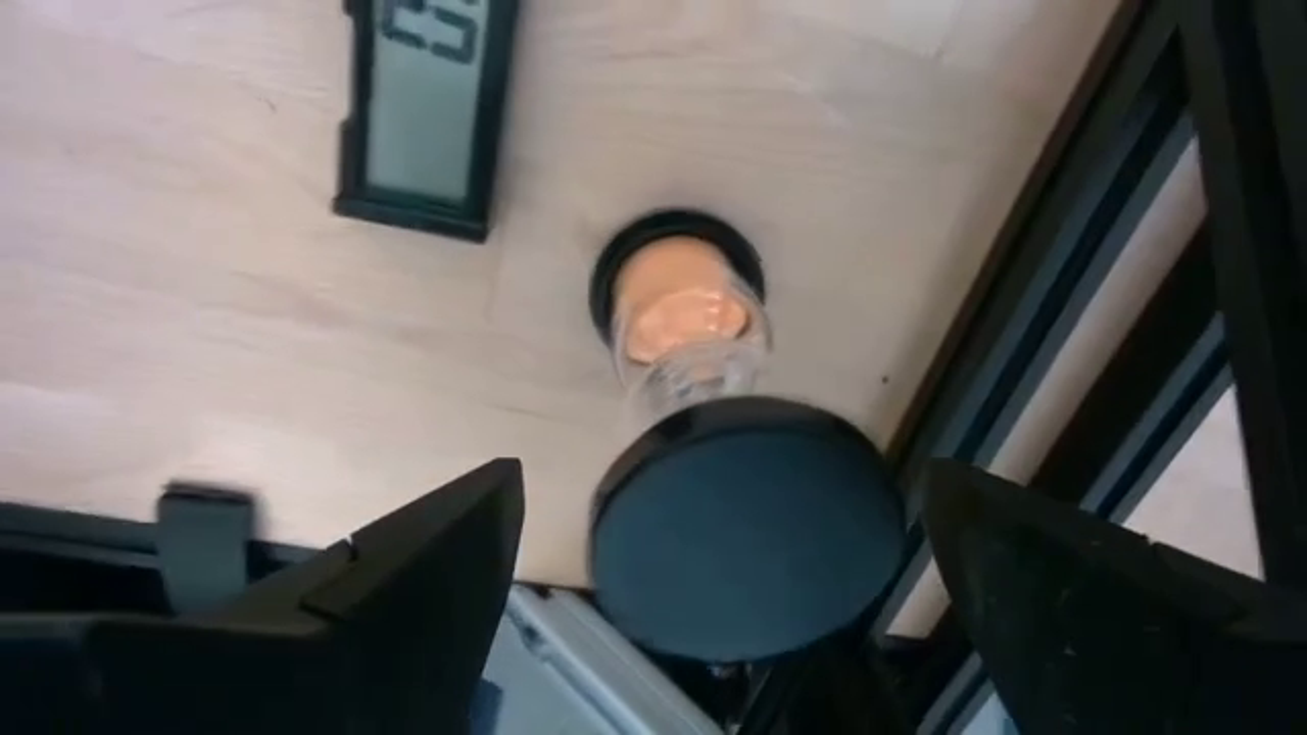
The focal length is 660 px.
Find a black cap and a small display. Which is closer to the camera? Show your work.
Black cap: at (746, 540), depth ≈ 10.2 cm
Small display: at (433, 43), depth ≈ 14.1 cm
Compare the depths: 10.2 < 14.1
Answer: black cap
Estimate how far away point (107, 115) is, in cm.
15.7
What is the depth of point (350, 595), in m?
0.061
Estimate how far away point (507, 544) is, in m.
0.097
